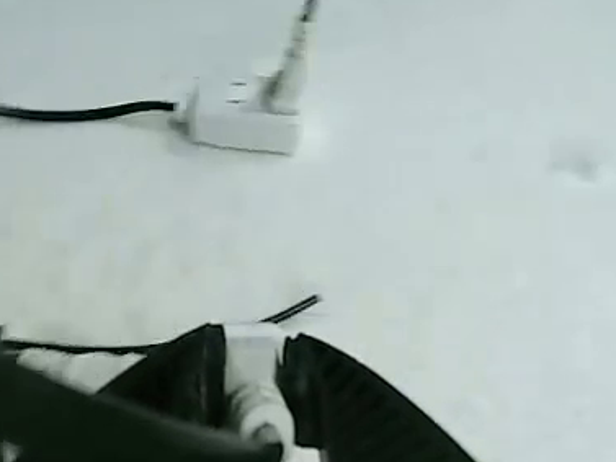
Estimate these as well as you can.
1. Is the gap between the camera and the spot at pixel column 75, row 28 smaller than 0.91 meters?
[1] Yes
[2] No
[1] Yes
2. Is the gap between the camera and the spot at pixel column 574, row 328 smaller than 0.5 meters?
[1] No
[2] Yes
[2] Yes
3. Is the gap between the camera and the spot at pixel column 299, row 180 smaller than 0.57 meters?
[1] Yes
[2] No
[1] Yes
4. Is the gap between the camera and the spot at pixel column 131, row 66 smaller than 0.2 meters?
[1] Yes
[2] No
[2] No
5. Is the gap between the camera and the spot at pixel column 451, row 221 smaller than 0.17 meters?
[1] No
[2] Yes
[1] No
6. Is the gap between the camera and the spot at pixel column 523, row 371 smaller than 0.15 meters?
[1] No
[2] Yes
[1] No
